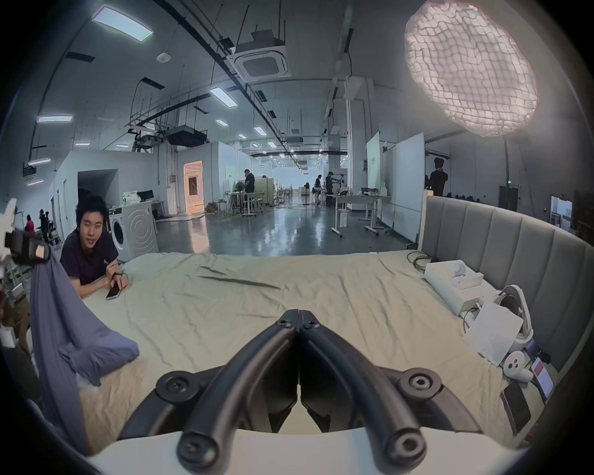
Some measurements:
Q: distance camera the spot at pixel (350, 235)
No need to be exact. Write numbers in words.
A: Three hundred twenty centimetres.
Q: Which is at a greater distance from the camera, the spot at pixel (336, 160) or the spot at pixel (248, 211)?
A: The spot at pixel (336, 160).
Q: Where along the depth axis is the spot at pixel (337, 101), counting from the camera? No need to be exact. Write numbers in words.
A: Five hundred thirty-four centimetres.
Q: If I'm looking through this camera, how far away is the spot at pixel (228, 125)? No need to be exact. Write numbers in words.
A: Six hundred twelve centimetres.
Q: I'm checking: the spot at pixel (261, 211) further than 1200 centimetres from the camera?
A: No.
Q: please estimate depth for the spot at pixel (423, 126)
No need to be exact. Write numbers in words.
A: Five hundred seventeen centimetres.
